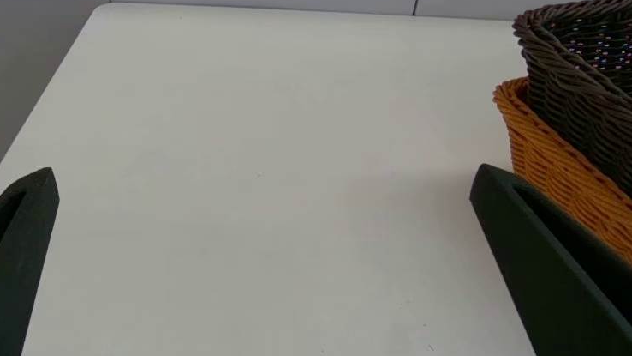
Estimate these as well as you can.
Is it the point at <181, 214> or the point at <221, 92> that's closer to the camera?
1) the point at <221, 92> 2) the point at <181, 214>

2

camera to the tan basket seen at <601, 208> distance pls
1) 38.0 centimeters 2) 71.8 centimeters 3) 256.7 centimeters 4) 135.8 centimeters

1

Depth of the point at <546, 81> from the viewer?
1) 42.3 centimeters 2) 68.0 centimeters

1

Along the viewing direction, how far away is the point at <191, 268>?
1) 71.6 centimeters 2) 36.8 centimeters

2

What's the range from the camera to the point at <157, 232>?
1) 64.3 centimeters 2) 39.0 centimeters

2

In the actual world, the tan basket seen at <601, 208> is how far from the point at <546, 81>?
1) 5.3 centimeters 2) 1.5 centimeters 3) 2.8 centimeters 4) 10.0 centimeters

4

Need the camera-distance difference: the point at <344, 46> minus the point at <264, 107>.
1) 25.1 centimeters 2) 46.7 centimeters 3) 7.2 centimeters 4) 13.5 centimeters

4

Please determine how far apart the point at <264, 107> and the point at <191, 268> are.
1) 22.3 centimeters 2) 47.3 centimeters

1

